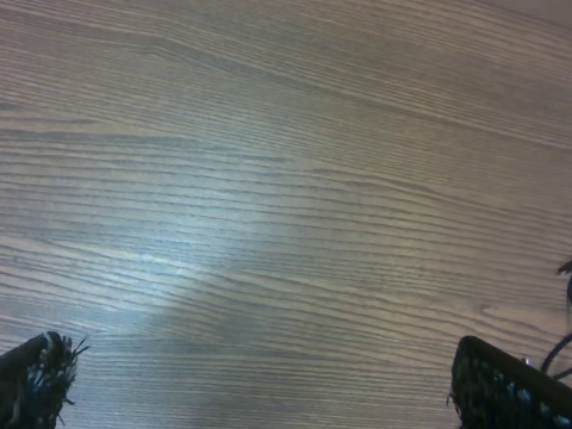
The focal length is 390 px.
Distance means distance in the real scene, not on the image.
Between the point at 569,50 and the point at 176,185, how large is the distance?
0.53 m

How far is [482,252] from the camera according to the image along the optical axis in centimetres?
44.4

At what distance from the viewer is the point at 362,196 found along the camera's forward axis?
0.42 metres

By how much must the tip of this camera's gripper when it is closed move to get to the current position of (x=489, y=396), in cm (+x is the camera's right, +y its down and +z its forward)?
(4.8, 0.5, -1.0)

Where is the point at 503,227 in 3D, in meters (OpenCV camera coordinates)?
(0.250, 0.014, 0.456)

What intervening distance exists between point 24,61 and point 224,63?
193 millimetres

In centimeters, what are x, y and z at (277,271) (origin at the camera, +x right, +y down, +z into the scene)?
(-0.9, 5.6, 38.6)

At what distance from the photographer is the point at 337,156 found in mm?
419

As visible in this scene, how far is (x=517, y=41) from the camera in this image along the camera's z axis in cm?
50.1

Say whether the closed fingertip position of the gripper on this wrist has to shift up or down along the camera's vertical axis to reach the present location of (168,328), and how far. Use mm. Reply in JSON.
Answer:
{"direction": "down", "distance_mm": 71}

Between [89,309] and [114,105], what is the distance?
0.20m

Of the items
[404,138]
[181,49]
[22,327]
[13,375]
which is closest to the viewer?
[13,375]

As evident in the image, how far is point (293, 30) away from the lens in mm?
429

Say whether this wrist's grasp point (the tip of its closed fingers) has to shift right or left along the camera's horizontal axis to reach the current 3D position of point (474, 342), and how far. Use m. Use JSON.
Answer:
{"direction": "right", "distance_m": 0.049}

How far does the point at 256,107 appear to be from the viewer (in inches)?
15.95

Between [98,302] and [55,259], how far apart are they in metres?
0.06

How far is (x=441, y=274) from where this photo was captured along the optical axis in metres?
0.43

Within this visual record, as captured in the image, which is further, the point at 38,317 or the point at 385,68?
the point at 385,68

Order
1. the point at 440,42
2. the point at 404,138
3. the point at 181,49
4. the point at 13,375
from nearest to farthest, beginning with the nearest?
1. the point at 13,375
2. the point at 181,49
3. the point at 404,138
4. the point at 440,42

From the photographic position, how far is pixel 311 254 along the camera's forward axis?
1.302 feet

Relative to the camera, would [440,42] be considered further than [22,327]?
Yes

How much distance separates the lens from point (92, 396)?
33.2cm

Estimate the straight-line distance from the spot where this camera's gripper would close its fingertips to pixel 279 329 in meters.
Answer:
0.29

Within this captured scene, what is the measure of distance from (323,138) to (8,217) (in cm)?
31.3

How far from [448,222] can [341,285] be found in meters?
0.15

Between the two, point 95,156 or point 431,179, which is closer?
point 95,156

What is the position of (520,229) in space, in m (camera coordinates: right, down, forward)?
(0.272, 0.017, 0.461)
